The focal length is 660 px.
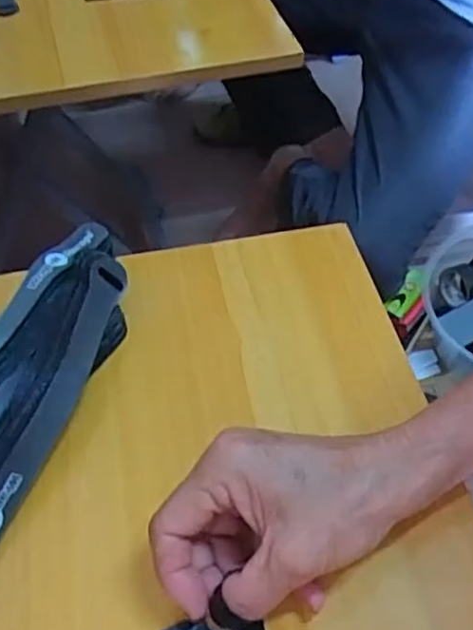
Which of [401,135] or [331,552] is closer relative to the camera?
[331,552]

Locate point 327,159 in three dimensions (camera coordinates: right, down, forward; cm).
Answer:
(15.4, -26.3, 111.1)

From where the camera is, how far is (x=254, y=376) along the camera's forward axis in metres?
0.377

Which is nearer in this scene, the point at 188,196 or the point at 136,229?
the point at 136,229

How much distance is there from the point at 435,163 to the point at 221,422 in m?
0.574

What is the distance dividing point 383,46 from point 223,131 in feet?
1.250

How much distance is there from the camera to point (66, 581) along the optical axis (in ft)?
0.988

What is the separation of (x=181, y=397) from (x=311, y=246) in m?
0.148

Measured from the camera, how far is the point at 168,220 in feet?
3.836

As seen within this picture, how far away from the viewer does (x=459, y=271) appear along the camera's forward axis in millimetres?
791

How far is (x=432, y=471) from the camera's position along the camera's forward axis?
10.61 inches

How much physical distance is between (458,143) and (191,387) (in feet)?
2.001

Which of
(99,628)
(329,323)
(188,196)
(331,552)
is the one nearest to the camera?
(331,552)

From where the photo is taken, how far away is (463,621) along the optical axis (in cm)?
28.3

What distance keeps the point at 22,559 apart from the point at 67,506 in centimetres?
3.1

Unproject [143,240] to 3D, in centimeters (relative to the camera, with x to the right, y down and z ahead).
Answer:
(-14.8, -11.8, 106.1)

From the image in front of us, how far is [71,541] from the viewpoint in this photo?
31.4 cm

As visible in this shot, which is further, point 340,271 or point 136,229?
point 136,229

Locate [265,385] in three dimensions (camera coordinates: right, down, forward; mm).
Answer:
(17, 40, 373)

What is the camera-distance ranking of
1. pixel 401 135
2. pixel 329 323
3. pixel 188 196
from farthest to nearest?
pixel 188 196 > pixel 401 135 > pixel 329 323

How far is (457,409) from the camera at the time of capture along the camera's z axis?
28.4 cm

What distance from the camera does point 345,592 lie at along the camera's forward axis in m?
0.292
